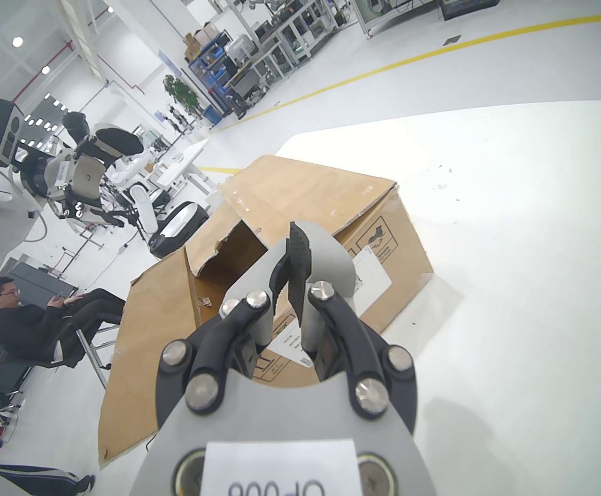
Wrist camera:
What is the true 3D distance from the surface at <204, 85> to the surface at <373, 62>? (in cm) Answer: 347.9 cm
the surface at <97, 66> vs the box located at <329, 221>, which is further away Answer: The surface at <97, 66>
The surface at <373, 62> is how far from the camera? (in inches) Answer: 89.7 in
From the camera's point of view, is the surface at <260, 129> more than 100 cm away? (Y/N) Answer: Y
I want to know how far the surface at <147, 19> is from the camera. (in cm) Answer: 358.4 cm
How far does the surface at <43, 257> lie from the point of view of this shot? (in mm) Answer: 3944 mm
